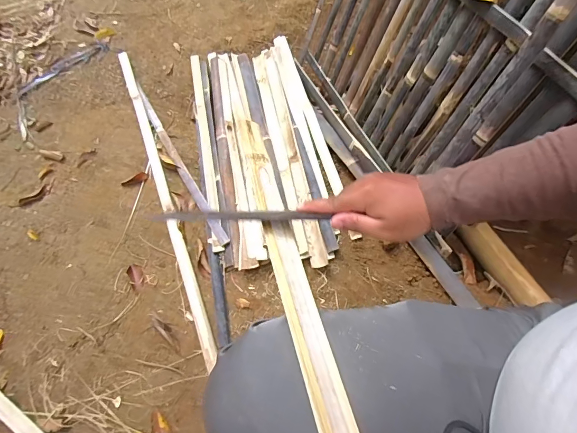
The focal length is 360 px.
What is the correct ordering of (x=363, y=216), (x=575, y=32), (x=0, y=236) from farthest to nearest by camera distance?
(x=0, y=236) > (x=575, y=32) > (x=363, y=216)

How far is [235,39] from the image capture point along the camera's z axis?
149.5 centimetres

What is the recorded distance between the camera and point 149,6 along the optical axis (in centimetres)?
163.2

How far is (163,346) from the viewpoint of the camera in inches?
33.93

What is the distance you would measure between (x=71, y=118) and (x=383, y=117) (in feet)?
3.577

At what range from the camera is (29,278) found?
967 mm

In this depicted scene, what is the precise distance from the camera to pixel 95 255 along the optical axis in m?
0.984

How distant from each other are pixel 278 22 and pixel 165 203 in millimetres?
1000

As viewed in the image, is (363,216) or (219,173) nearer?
(363,216)

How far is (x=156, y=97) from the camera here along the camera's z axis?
131.6 centimetres

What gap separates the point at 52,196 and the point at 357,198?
1064mm

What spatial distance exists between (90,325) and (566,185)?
0.988 m

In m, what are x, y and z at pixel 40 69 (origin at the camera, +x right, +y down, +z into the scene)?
(-0.974, -0.576, 1.406)

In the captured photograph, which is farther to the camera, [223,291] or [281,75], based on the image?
[281,75]

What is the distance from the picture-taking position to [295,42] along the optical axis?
4.836 feet

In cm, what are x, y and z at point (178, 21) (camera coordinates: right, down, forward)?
(-47.9, -84.9, 155.7)

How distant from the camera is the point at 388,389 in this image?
1.062ft

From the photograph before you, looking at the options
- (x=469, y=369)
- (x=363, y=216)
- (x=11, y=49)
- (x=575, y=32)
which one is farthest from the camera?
(x=11, y=49)

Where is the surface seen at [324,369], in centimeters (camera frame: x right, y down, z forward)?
(3.3, 13.9, 32.5)

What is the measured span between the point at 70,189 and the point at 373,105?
96.8 cm

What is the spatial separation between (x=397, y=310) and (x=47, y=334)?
0.890 m

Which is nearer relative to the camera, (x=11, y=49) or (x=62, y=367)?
(x=62, y=367)

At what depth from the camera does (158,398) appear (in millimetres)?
810
